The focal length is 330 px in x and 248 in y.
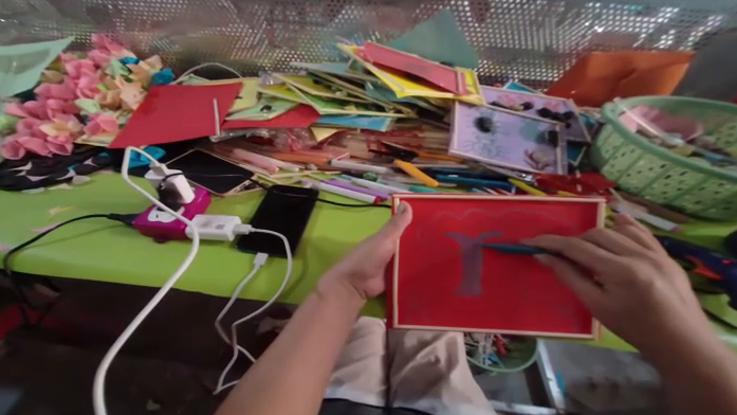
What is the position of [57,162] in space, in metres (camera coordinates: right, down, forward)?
(-0.498, -0.096, 0.476)

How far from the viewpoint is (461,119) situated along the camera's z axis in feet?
1.805

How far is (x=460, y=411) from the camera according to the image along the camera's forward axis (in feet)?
1.611

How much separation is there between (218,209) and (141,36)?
623mm

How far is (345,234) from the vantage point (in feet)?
1.412

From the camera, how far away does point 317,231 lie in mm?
425

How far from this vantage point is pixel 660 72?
0.687 meters

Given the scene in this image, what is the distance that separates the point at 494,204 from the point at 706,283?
11.33 inches

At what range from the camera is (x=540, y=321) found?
357 mm

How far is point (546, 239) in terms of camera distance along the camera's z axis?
31.9 centimetres

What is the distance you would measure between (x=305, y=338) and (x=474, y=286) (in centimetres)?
18.2

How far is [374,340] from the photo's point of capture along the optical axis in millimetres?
587

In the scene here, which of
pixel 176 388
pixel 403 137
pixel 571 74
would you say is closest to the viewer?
pixel 403 137

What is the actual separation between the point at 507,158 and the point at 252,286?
44.6 cm

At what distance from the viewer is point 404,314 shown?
0.352 metres

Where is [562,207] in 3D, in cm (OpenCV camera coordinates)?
(18.4, 0.1, 35.3)

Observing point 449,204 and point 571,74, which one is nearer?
point 449,204

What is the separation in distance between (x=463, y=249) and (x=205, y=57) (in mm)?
773

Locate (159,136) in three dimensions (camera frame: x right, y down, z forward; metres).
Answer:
(-0.344, -0.155, 0.511)

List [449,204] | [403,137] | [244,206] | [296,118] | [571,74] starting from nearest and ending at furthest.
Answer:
[449,204], [244,206], [296,118], [403,137], [571,74]

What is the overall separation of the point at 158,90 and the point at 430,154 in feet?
1.799

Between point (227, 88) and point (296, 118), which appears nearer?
point (296, 118)

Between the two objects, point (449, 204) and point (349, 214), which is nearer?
point (449, 204)
